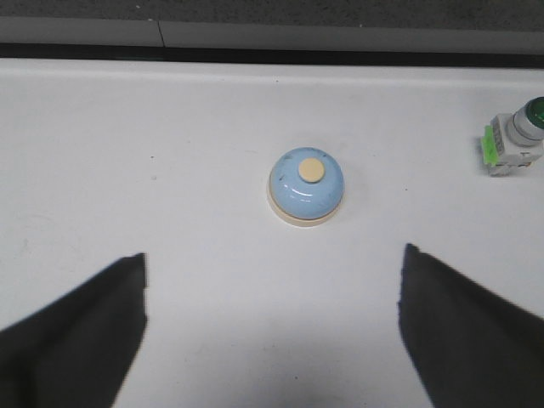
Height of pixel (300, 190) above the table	3 centimeters
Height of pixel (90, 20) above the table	5 centimeters
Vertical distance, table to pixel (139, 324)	22 centimeters
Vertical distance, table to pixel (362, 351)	0 centimeters
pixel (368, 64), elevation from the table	0 centimeters
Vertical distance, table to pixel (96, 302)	24 centimeters
